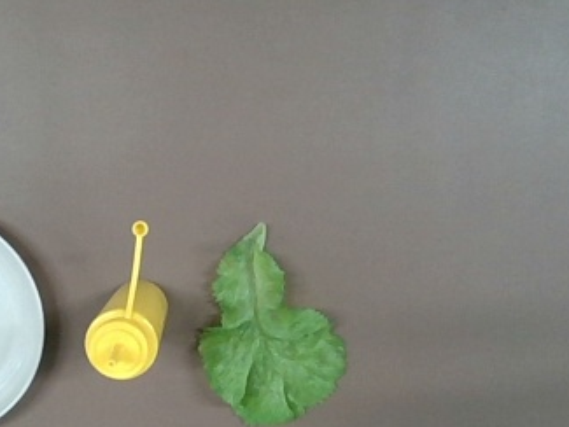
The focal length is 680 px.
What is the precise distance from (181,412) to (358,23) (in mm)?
355

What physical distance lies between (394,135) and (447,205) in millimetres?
73

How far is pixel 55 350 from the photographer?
55.6 centimetres

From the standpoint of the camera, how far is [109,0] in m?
0.550

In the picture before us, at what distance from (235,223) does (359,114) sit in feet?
0.438

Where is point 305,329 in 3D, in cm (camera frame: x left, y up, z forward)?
(-1.7, -9.7, 56.6)

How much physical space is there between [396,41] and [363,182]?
0.376 feet

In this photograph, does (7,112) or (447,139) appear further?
(447,139)

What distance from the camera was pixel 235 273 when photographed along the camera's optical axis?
0.564 metres

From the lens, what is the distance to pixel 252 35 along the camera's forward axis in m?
0.566

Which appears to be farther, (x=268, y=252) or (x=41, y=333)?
(x=268, y=252)

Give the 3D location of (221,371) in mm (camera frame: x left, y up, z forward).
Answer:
(52, -132, 554)

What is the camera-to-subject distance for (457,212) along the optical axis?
23.41 inches

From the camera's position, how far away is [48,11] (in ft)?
1.783

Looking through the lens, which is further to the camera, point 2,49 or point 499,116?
point 499,116

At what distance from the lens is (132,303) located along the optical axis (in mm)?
429

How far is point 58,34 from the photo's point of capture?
1.790ft

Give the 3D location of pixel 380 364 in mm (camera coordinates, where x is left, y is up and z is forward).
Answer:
(-82, -132, 594)

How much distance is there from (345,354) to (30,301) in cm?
27.1

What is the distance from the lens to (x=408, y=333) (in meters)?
0.595

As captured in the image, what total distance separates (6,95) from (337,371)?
36.0cm
